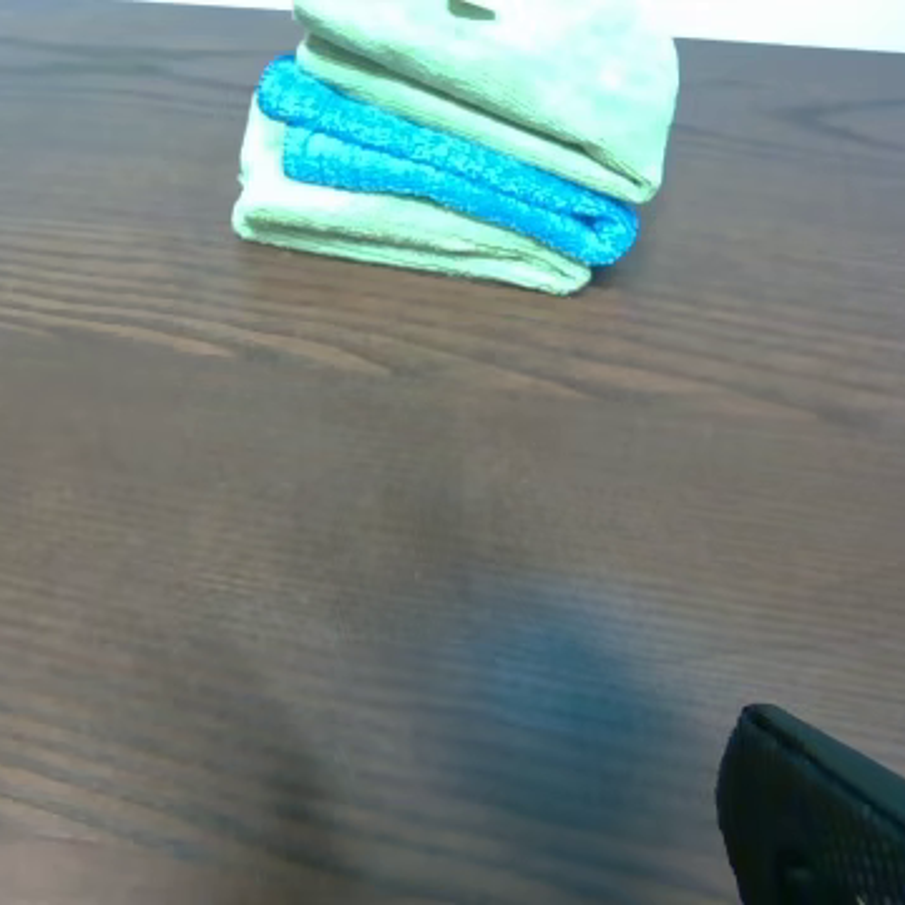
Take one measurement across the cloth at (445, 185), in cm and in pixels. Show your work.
Real span ≈ 15.5 cm
Edges: (259, 104), (615, 260)
Span in the image = √((615 - 259)² + (260 - 104)²) = 389 px
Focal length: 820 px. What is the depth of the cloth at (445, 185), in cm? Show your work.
Distance from the camera = focal length × real span / span in the image = 820 × 15.5 / 389 = 32.7 cm
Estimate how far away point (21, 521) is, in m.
0.27
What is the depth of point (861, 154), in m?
0.43
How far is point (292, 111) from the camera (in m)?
0.32
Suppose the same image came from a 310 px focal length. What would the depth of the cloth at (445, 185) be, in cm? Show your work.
Distance from the camera = focal length × real span / span in the image = 310 × 15.5 / 389 = 12.4 cm
